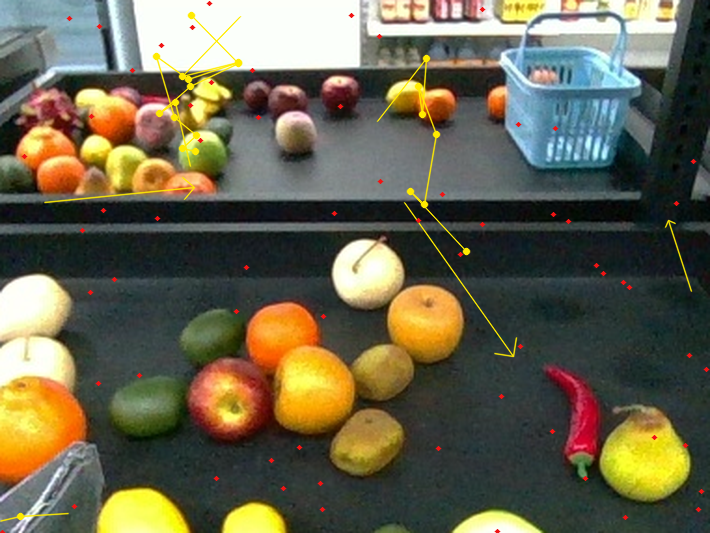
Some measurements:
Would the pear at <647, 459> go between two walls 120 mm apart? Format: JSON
{"estimate": true}

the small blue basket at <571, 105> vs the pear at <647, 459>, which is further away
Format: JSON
{"estimate": "small blue basket"}

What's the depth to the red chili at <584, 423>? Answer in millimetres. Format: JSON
{"estimate_mm": 726}

